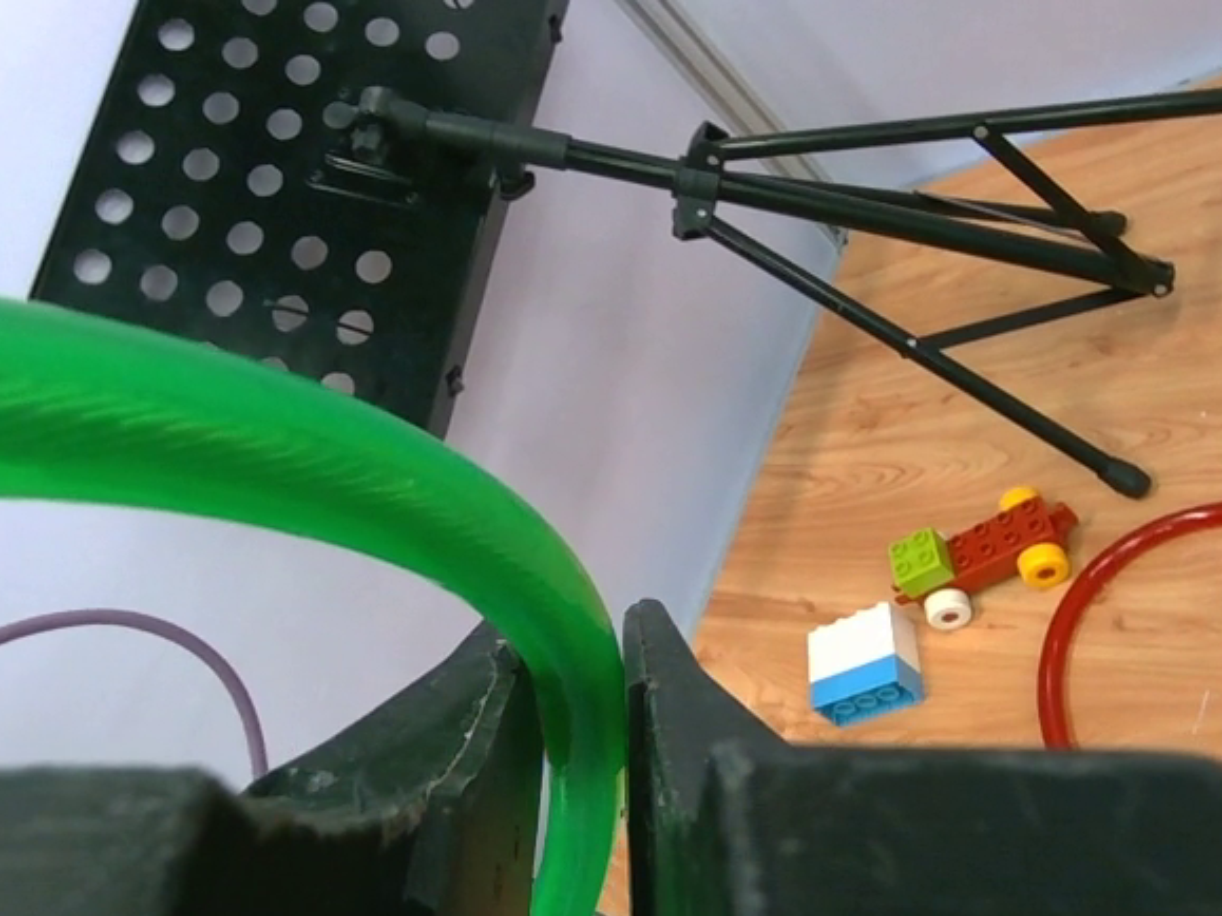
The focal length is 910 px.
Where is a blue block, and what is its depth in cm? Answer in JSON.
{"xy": [881, 687], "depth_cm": 55.6}
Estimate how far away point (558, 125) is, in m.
0.779
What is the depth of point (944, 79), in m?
0.784
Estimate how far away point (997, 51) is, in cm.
74.1
